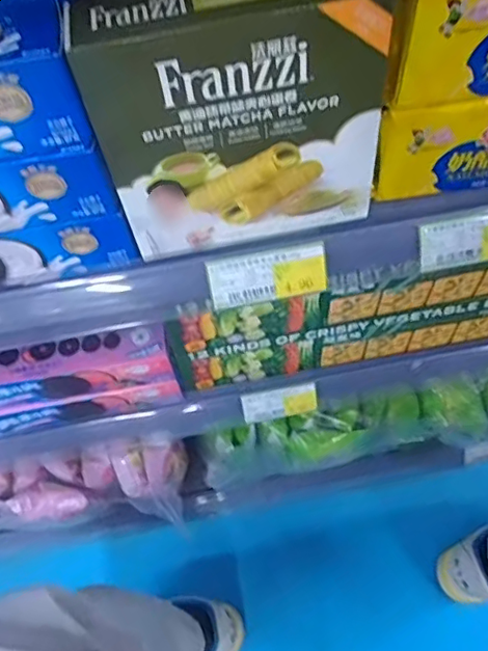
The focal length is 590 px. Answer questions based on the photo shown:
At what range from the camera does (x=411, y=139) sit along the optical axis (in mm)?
368

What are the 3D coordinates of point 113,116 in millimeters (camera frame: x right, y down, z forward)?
(-67, -107, 298)

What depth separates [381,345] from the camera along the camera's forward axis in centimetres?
63.6

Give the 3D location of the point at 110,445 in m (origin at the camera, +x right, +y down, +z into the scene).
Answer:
(-0.173, 0.156, 0.764)

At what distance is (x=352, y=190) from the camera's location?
37.5 centimetres

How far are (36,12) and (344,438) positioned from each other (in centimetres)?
59.1

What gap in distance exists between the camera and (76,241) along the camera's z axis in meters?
0.372

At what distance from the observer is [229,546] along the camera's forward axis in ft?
3.136

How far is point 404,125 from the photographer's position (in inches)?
14.07

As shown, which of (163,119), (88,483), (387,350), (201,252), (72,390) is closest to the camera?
(163,119)

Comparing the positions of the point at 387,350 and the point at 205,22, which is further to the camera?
the point at 387,350

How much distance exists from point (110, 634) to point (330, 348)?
34.1cm

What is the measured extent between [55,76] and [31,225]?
10.5 cm

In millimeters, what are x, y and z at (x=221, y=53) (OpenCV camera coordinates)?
(-11, -130, 277)

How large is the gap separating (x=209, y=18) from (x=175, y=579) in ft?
2.900

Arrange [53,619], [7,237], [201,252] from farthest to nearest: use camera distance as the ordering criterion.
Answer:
[53,619], [201,252], [7,237]

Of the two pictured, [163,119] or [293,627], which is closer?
[163,119]

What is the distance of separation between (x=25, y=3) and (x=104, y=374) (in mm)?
352

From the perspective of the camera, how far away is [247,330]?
550 millimetres

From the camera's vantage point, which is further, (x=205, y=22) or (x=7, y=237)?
(x=7, y=237)

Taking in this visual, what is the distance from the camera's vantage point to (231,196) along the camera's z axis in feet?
1.178

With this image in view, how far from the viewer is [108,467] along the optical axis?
29.68 inches

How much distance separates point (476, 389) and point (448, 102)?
1.707 feet
